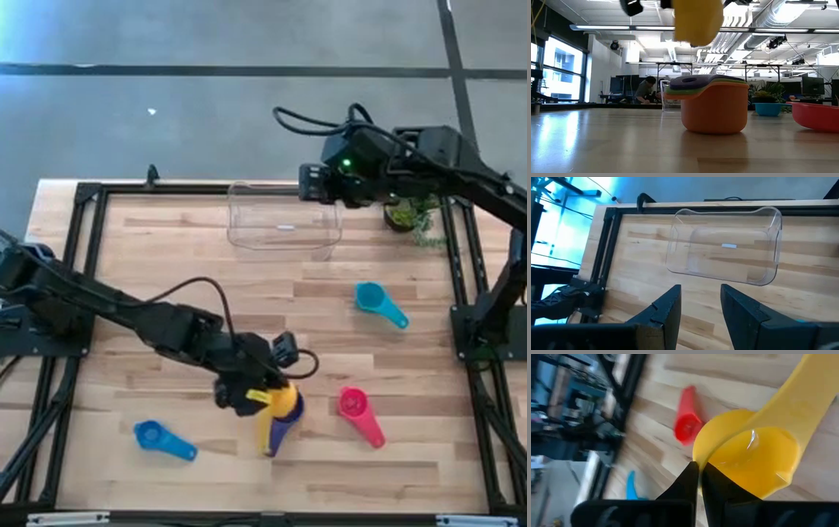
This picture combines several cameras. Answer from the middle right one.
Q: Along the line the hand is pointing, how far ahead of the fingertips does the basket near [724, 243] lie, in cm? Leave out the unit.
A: 35.4
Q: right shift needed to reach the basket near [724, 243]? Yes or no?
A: yes
